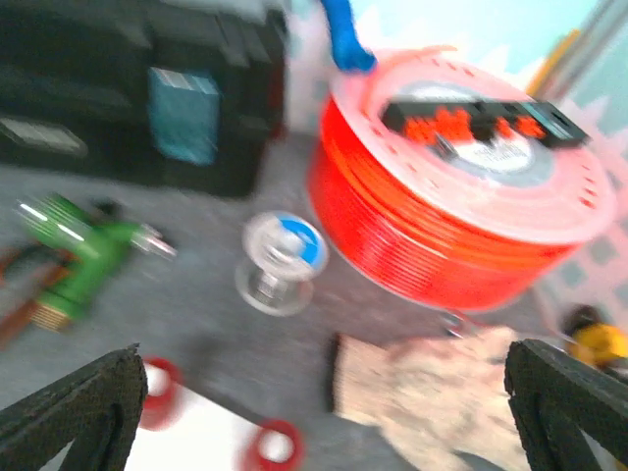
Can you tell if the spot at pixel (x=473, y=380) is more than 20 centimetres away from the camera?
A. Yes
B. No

A

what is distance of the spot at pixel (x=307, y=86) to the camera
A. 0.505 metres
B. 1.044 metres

A

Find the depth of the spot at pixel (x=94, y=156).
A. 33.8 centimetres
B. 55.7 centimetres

A

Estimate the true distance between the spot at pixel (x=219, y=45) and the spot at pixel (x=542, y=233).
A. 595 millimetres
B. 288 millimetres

B

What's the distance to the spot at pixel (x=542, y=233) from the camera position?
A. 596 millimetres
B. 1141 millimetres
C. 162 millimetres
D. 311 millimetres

D

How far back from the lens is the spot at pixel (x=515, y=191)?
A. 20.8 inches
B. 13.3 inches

B

